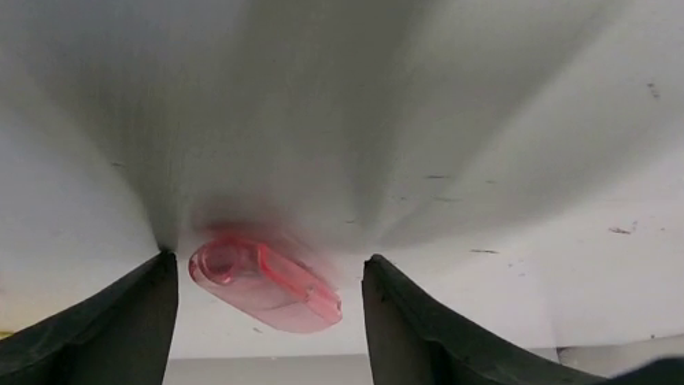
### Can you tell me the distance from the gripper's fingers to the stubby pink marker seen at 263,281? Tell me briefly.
The separation between the fingertips and the stubby pink marker seen at 263,281 measures 0.5in.

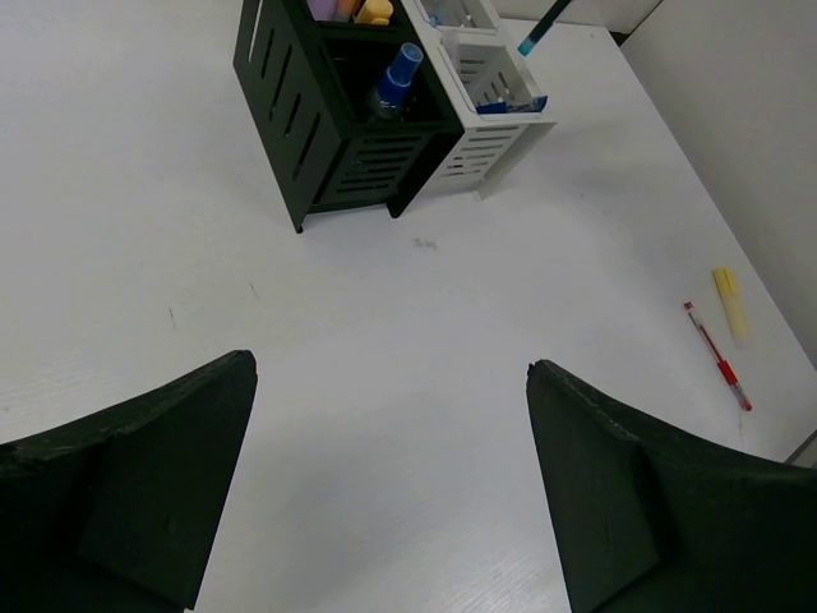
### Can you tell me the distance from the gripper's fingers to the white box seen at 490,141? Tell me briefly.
The separation between the fingertips and the white box seen at 490,141 measures 13.7in.

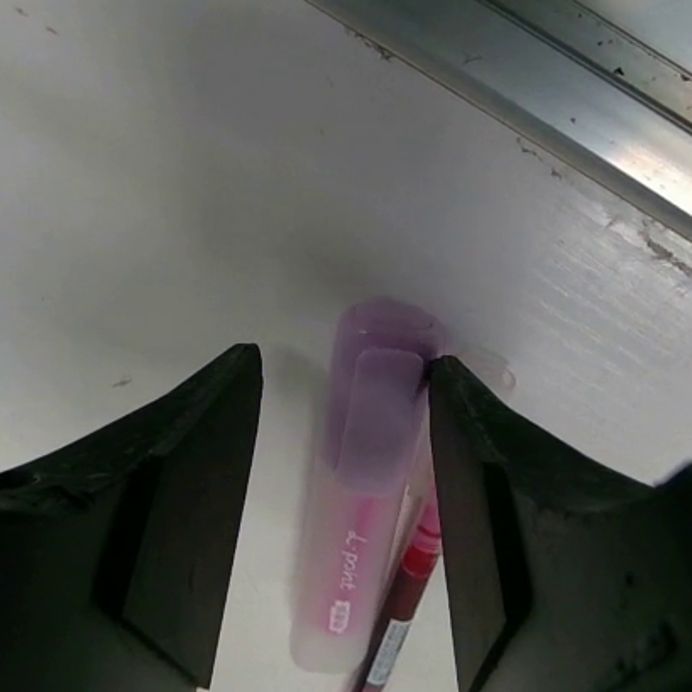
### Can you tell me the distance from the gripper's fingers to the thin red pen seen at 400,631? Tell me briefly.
The separation between the fingertips and the thin red pen seen at 400,631 measures 3.6in.

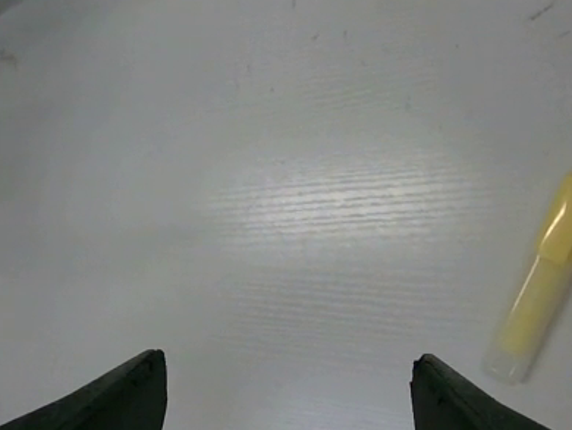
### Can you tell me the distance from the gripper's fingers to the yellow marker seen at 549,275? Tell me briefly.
The separation between the fingertips and the yellow marker seen at 549,275 measures 7.9in.

